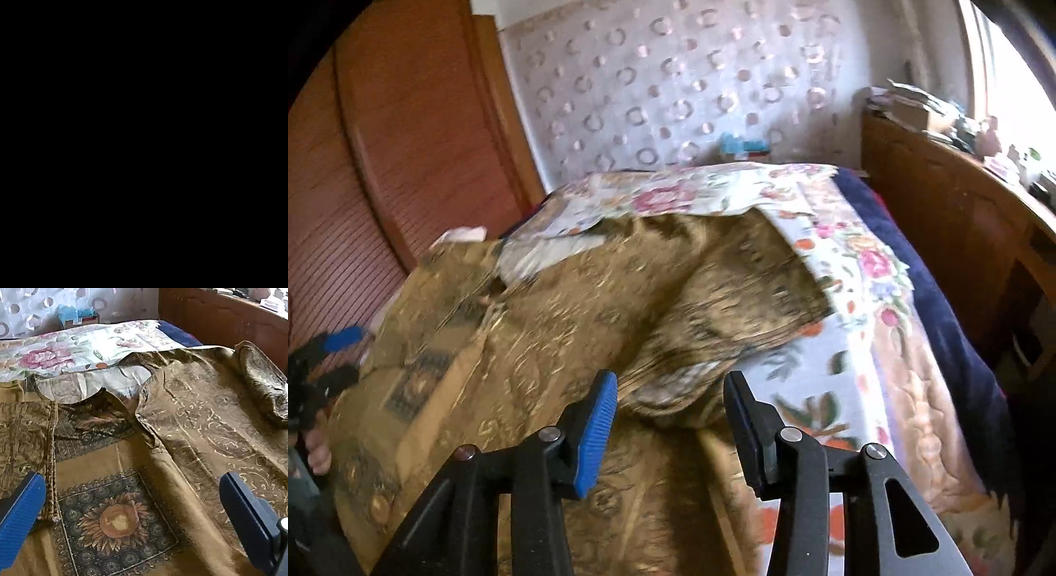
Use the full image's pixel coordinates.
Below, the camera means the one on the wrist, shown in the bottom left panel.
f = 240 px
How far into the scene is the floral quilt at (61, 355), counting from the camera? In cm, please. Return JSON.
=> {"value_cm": 100.8}
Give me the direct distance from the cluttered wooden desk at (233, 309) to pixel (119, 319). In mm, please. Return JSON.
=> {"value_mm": 1065}
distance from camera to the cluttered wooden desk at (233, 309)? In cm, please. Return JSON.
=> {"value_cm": 140.9}
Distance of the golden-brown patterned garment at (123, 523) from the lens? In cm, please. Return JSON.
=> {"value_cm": 18.7}
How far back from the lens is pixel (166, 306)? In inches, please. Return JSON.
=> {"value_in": 79.1}
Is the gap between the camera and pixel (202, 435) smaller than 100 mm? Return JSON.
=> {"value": false}
